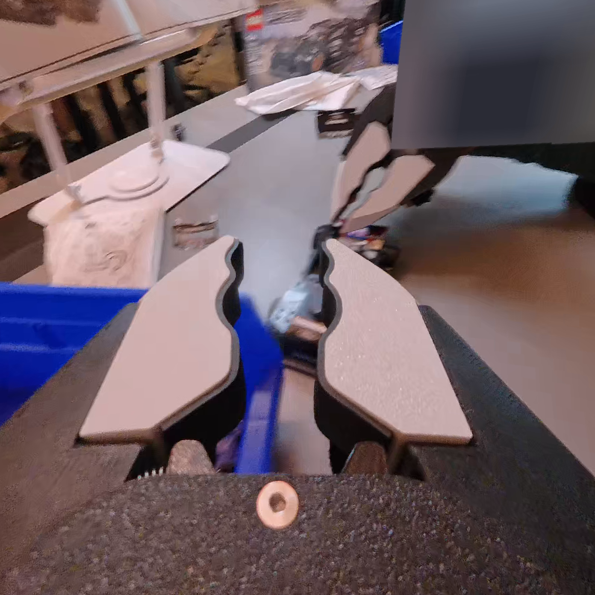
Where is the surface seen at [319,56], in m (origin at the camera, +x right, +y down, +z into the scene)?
(0.042, -0.478, 0.638)

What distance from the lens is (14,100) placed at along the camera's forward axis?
25.5 cm

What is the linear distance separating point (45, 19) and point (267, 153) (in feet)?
0.933

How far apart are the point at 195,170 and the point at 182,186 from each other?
41mm

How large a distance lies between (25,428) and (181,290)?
0.148ft

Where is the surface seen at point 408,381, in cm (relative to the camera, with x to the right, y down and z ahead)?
(2.3, 1.7, 7.5)

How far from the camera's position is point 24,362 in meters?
0.235

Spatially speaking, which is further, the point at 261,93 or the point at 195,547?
the point at 261,93

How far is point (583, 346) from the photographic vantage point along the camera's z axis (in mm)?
269

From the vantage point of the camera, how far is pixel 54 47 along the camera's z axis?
0.257 meters

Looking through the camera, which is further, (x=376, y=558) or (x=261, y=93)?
(x=261, y=93)

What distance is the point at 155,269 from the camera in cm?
33.4

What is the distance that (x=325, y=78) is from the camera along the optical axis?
602mm

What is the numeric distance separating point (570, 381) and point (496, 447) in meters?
0.242

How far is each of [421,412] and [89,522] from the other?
56mm

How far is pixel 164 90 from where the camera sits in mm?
2210

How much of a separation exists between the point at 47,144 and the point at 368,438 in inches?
16.97

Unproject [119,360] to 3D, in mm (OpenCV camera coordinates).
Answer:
(-39, 13, 75)

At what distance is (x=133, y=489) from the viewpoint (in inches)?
2.05

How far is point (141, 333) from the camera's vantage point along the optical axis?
82mm
